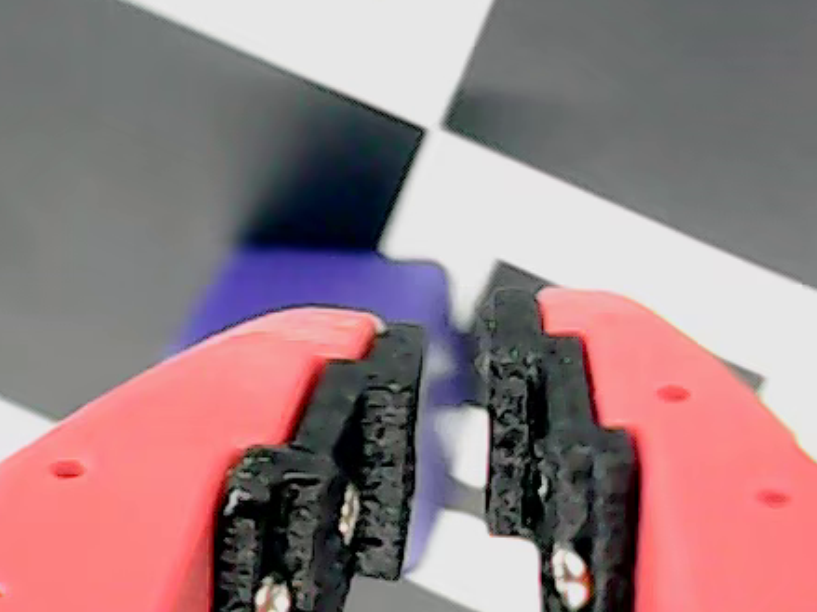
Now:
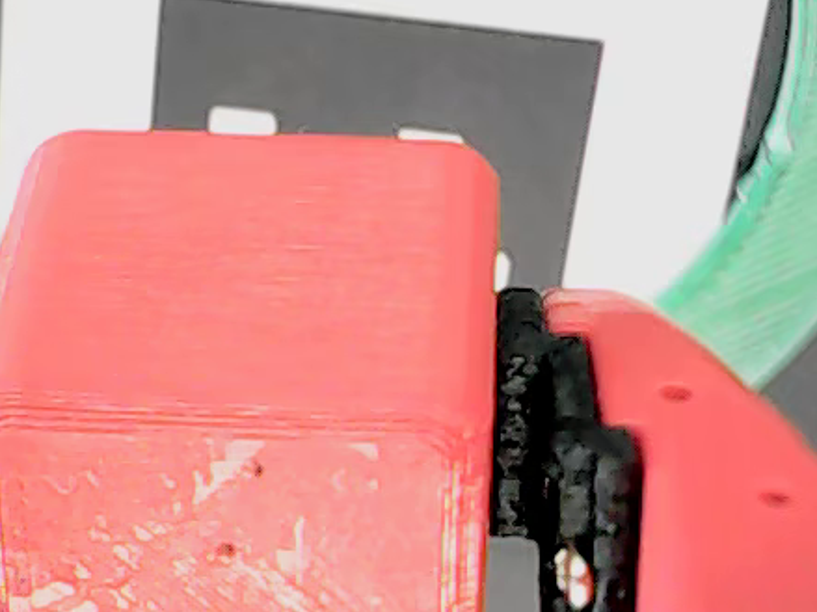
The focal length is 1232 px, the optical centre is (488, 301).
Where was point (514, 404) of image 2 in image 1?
moved
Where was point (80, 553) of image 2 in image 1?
out of view
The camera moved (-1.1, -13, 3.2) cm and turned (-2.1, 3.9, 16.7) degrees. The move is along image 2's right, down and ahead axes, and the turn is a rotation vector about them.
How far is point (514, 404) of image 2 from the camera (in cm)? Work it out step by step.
Same point in image 1: it moved, so can't triangulate
Depth by eye ≈ 12.0 cm
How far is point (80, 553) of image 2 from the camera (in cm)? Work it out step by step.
Same point in image 1: out of view, so can't triangulate
Depth by eye ≈ 10.7 cm
